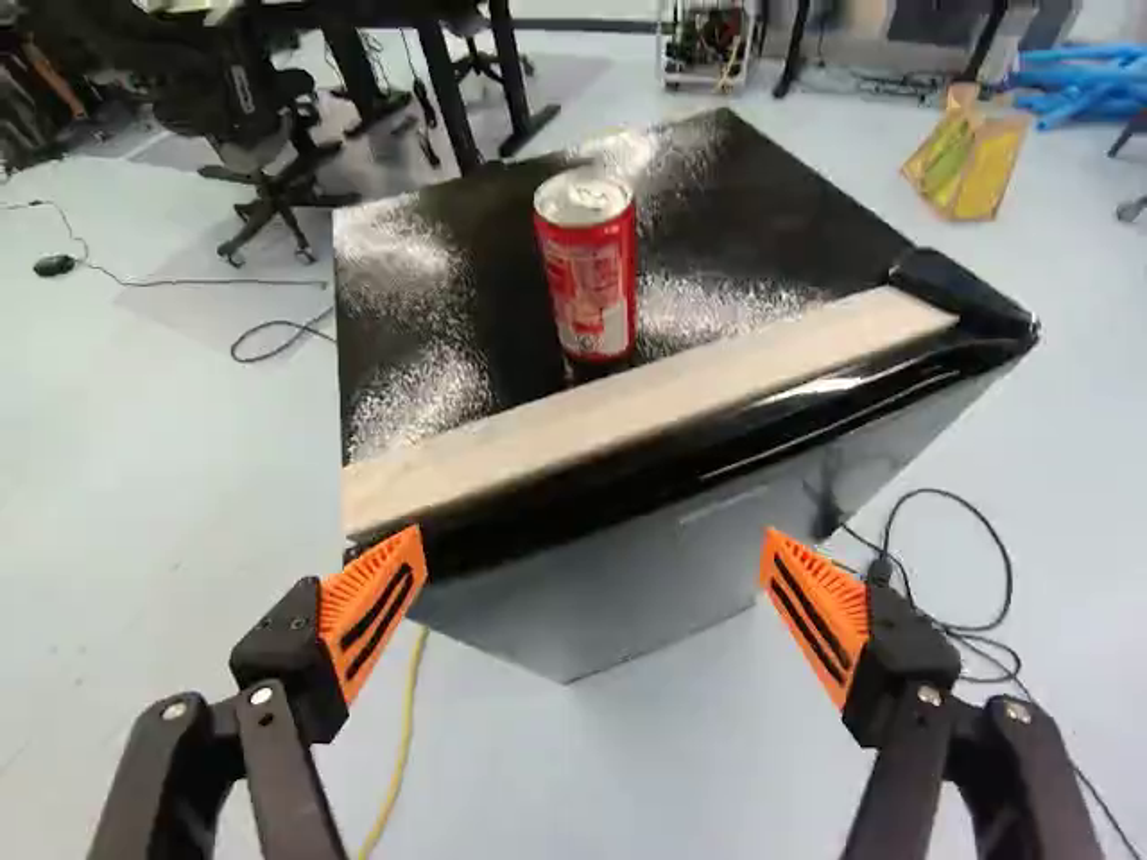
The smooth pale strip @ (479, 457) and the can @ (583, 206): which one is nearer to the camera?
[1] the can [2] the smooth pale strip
1

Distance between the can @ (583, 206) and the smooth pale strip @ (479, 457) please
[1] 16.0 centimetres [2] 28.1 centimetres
1

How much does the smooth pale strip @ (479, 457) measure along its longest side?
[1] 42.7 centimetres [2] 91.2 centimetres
1

